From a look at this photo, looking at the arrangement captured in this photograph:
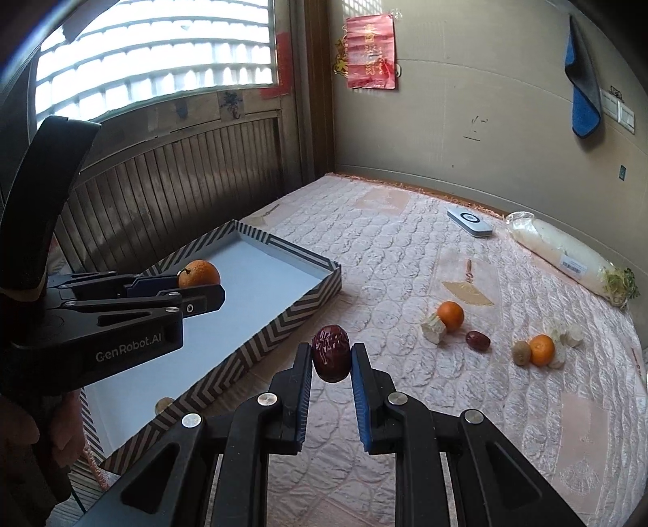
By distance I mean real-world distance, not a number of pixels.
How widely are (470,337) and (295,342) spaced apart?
18.1 cm

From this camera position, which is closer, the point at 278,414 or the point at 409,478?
the point at 409,478

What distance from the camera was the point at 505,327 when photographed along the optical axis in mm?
242

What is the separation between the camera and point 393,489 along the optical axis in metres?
0.135

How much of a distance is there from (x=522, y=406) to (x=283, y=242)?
34.4 cm

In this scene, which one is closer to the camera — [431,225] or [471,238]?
[471,238]

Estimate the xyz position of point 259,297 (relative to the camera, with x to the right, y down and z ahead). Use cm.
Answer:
(-7.9, 1.1, 29.5)

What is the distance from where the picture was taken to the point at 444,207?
0.488 m

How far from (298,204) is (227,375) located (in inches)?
16.21

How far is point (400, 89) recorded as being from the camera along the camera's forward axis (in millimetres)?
559

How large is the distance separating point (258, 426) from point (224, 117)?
2.001 ft

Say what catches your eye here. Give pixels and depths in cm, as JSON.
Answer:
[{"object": "date", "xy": [331, 353], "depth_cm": 11.1}]

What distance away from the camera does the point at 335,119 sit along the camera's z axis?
725 mm

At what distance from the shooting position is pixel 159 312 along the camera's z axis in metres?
0.092

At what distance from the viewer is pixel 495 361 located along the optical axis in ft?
0.690

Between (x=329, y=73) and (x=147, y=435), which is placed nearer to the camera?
(x=147, y=435)

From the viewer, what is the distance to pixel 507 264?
335 millimetres

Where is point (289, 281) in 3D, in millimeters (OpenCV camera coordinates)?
(-45, -9, 316)
